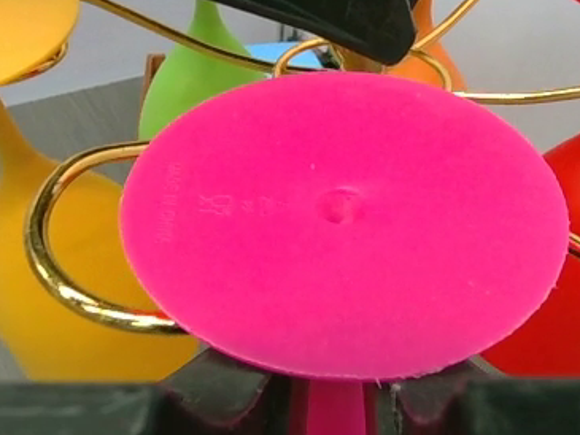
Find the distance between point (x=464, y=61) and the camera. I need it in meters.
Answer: 0.684 m
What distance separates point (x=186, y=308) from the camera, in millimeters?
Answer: 91 mm
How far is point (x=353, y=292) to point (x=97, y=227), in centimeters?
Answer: 16.9 cm
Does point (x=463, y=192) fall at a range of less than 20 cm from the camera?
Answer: yes
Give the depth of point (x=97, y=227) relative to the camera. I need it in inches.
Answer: 9.5 in
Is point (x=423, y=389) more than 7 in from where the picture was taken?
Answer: no
